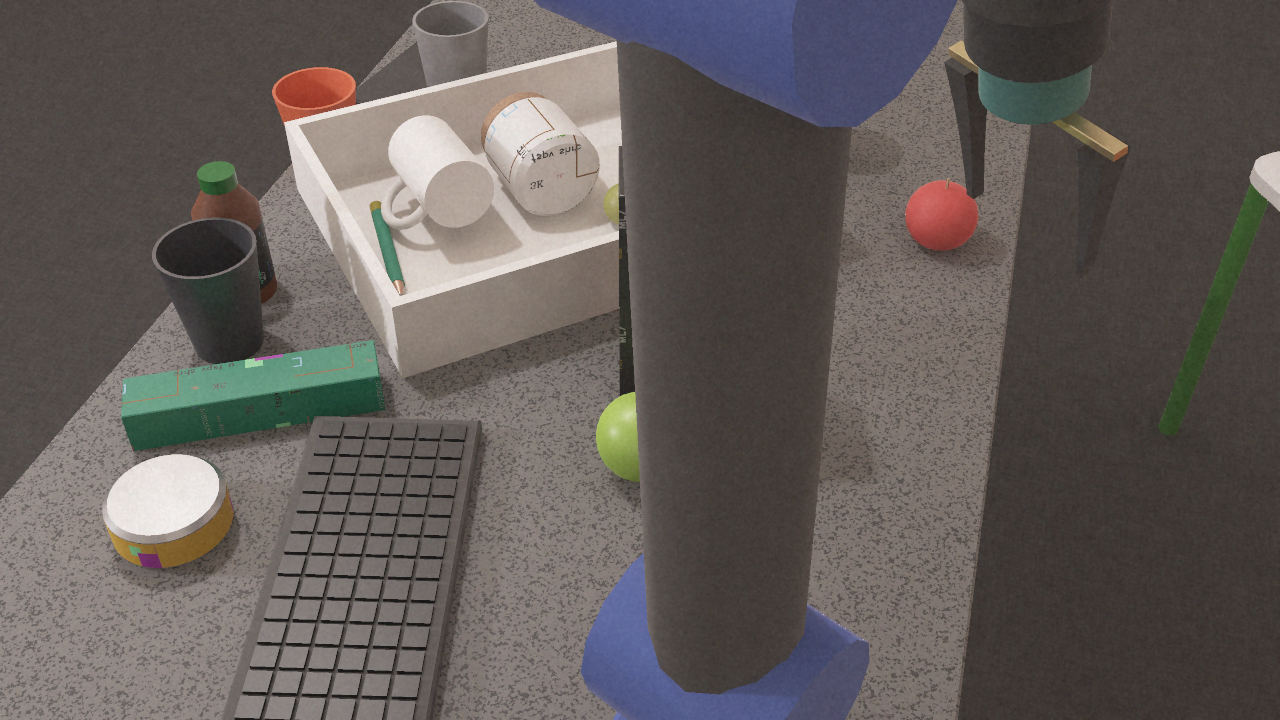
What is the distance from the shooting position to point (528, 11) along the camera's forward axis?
154.9 cm

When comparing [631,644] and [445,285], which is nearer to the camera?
[631,644]

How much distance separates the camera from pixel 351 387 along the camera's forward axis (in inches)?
40.44

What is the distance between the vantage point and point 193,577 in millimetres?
927

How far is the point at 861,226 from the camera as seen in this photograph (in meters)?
1.24

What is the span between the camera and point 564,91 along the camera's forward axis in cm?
134.0

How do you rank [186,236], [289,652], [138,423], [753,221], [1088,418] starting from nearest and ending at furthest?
[753,221] → [289,652] → [138,423] → [186,236] → [1088,418]

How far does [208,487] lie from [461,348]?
0.787 feet

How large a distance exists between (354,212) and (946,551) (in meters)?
0.63

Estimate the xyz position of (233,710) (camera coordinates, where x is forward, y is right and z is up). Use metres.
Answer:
(0.831, -0.255, -0.220)

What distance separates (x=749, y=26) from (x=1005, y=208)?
952mm

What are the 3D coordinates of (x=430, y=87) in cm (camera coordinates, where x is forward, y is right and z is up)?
(127.6, -20.2, 26.2)

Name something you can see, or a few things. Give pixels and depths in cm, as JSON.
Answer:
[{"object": "jar", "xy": [539, 154], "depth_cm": 118.4}]

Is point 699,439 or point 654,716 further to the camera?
point 654,716

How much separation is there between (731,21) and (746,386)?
17.3 centimetres

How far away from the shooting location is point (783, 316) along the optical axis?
48.5 cm

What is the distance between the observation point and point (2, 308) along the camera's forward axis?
2131 millimetres

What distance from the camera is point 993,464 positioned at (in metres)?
1.89
